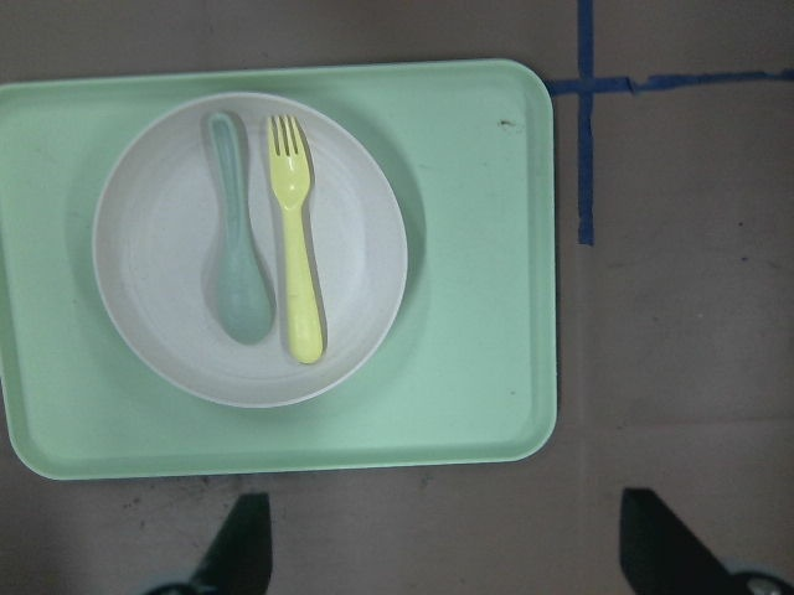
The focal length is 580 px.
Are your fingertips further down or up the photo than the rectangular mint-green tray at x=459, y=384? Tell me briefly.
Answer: The fingertips are further down in the photo.
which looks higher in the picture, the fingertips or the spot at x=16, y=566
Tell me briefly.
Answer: In the picture, the fingertips appear higher than the spot at x=16, y=566.
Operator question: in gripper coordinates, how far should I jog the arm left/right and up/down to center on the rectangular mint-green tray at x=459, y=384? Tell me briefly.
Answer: It's 2.8 centimeters to the right and 2.6 centimeters down.
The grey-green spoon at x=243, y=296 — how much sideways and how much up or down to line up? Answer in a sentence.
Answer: Centering the claw on the grey-green spoon at x=243, y=296 means moving it 11.9 centimeters to the left and 3.6 centimeters up.
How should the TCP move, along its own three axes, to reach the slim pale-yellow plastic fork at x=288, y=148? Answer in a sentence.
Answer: To touch the slim pale-yellow plastic fork at x=288, y=148, the robot must shift its gripper 8.5 centimeters to the left, 13.2 centimeters up and 22.0 centimeters forward.
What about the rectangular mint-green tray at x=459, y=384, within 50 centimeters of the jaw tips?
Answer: yes
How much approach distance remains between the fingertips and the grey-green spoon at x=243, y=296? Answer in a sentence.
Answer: Measured along the approach axis, the fingertips are short of the grey-green spoon at x=243, y=296 by 23.1 centimeters.
